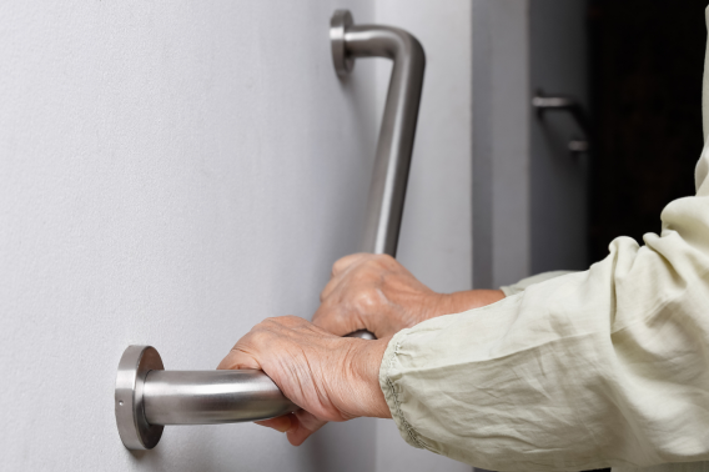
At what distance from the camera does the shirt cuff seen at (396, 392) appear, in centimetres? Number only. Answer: 75.7
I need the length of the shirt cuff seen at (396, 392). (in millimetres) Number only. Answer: 87
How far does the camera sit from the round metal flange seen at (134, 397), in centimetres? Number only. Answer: 70.8
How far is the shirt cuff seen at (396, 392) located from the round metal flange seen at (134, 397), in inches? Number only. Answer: 8.1
